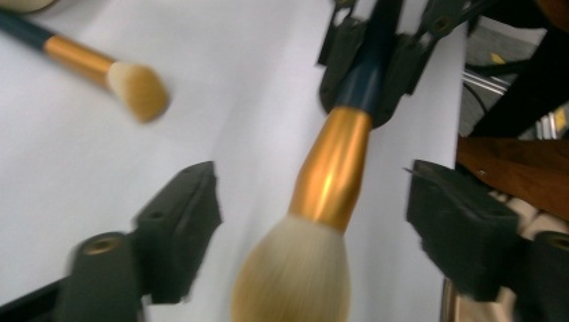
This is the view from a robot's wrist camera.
how far apart the surface at column 121, row 163 and the big brush seen at column 322, row 201
Give it in inches. Number only.

5.3

Pick the nearer of the big brush seen at column 322, row 201 and the surface at column 121, row 163.

big brush seen at column 322, row 201

The surface at column 187, row 164 or the surface at column 473, row 164, which one's closer?

surface at column 187, row 164

I want to know how far the surface at column 58, row 185 is from the surface at column 473, row 164. Give it in inches. Number only.

16.1

Work out how far the surface at column 270, row 195 is from the surface at column 460, row 246. Give it in inches. Number only.

4.9

What distance is the surface at column 460, row 246 from the camera at? Give it in inches. Number only.

2.8

